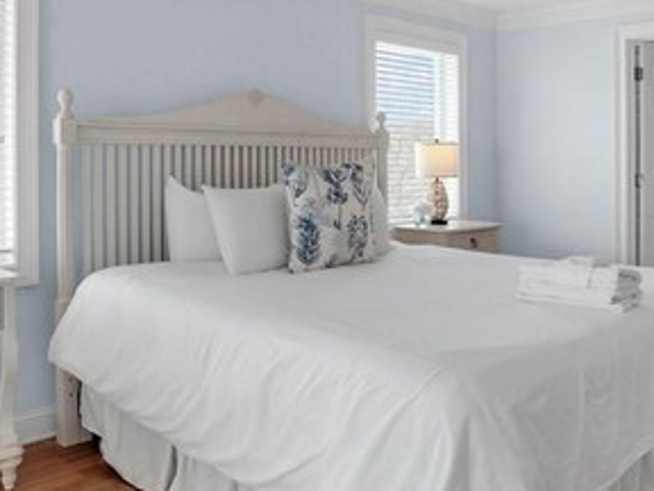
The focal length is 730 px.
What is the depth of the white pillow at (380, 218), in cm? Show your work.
Edges: (376, 185), (380, 257)
Actual span ≈ 34.0 cm
Apparent span = √((380 - 376)² + (257 - 185)²) = 72 px
Depth = focal length · actual span / apparent span = 730 · 34.0 / 72 = 344.7 cm
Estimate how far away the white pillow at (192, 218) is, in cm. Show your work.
Edges: (172, 176), (181, 261)
Actual span ≈ 38.6 cm
Apparent span = √((181 - 172)² + (261 - 176)²) = 85 px
Depth = focal length · actual span / apparent span = 730 · 38.6 / 85 = 331.5 cm
